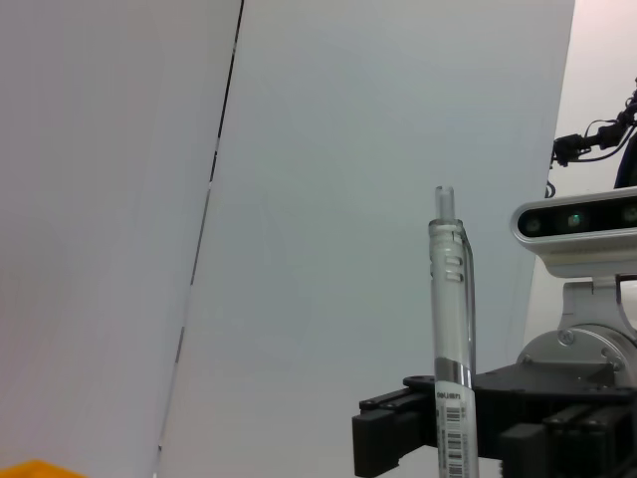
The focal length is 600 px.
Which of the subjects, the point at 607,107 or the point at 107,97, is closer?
the point at 107,97

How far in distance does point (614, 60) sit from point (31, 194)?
7.758 ft

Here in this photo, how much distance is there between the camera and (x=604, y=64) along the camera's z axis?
2.308 metres

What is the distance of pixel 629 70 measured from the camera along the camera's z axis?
2.286 metres

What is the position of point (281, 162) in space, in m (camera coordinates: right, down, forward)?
(-0.038, -0.097, 0.747)

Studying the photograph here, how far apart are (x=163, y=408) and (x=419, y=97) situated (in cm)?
48.5

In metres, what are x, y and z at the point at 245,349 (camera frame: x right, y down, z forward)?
(-0.081, 0.131, 0.736)

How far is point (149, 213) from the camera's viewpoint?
643mm

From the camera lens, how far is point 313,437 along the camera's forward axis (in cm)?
70.4

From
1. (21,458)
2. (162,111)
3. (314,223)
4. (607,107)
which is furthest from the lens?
(607,107)

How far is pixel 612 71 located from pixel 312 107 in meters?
1.977

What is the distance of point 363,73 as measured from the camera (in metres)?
0.735

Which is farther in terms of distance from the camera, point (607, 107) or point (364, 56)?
point (607, 107)

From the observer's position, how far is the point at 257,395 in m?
0.726

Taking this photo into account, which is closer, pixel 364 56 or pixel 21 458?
pixel 21 458

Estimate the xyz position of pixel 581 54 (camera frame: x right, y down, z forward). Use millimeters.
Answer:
(1027, -714, 2333)

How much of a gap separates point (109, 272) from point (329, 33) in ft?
1.285

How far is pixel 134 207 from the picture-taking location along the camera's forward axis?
0.614 m

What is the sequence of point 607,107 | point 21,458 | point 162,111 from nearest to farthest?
point 21,458 → point 162,111 → point 607,107

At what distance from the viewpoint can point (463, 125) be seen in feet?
2.317

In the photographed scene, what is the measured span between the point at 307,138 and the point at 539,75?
277 mm

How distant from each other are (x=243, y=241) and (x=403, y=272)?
0.200m

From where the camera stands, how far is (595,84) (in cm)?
230.9
